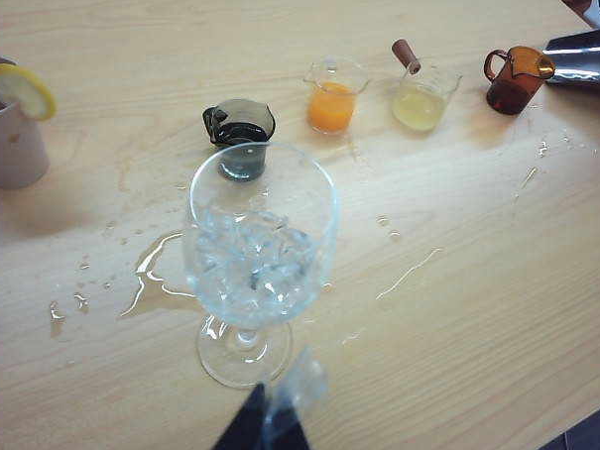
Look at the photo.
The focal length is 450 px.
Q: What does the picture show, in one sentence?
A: A gripper's view of a drink-making setup on a wooden table, with a glass of ice and several small pitchers of liquid.
Q: In the actual world, the lemon slice @ [23, 91] is how far from the point @ [587, 59] in millimetres?
A: 668 millimeters
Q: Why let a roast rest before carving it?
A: Resting helps the meat hold on to its juices when it's cut.
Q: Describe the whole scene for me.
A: A stemmed glass holding ice stands on a light wood table with water spilled around it. Behind it are four small pitchers, some with orange, pale yellow or dark contents. A cup with a lemon slice is at the left edge, shiny metal objects are at the top right, and dark gripper tips show at the bottom.
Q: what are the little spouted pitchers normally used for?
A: Pouring small amounts of liquid
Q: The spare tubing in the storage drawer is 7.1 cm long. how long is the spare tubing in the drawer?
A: 7.1 cm
